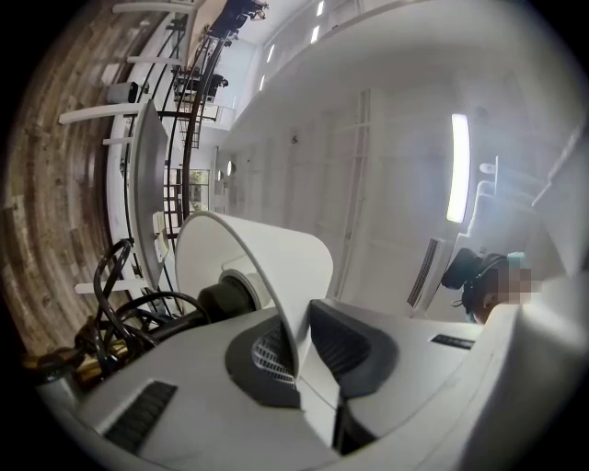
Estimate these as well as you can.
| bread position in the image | Not found. |
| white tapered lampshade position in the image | x=271, y=258 |
